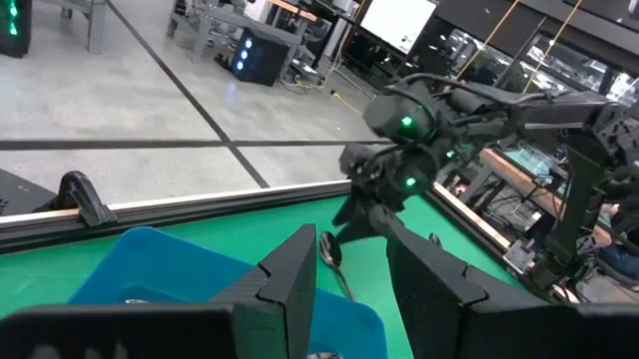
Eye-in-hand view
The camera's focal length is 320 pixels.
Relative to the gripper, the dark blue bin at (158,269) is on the left.
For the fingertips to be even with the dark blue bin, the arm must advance 152 mm.
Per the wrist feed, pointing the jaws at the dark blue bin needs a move down.
